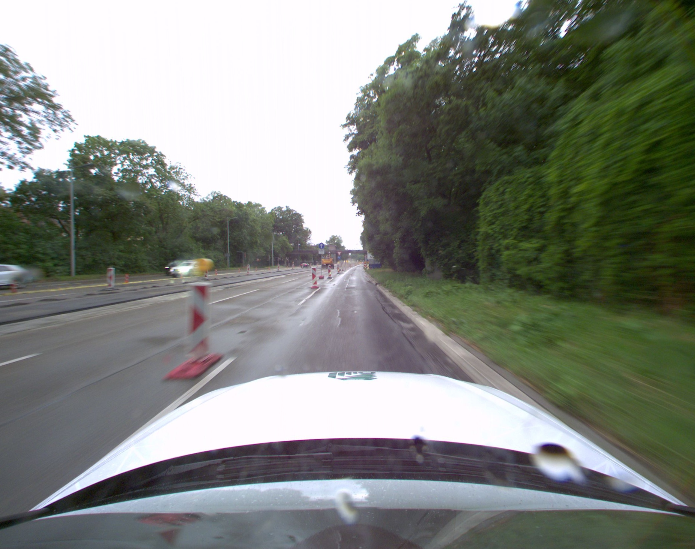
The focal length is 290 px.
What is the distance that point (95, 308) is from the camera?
10508mm

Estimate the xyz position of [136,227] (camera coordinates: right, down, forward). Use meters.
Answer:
(-25.28, -5.61, 34.79)

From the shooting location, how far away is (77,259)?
2591cm

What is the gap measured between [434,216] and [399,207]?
214 centimetres

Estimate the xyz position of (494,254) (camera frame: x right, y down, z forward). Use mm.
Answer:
(5248, -711, 10336)

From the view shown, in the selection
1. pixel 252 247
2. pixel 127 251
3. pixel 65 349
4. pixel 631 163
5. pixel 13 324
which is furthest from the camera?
pixel 252 247

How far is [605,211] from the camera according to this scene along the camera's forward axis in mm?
5362

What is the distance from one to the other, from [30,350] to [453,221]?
636 inches

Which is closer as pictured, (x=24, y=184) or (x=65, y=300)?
(x=65, y=300)

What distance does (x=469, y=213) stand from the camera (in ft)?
49.8

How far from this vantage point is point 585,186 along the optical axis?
5692 millimetres

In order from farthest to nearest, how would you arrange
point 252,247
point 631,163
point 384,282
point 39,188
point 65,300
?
point 252,247 > point 39,188 > point 384,282 > point 65,300 > point 631,163

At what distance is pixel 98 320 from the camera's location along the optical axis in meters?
7.94

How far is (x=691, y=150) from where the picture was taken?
4122 mm

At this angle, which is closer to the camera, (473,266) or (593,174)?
(593,174)

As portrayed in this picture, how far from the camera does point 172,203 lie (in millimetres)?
35974

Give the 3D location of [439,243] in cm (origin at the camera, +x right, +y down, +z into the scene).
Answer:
(505, -168, 1579)

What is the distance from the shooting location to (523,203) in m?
9.17

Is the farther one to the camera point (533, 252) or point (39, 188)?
point (39, 188)

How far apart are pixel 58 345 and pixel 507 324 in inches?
326

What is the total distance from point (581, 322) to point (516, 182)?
6629mm

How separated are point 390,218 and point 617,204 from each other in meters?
12.5

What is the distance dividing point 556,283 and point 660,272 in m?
2.62
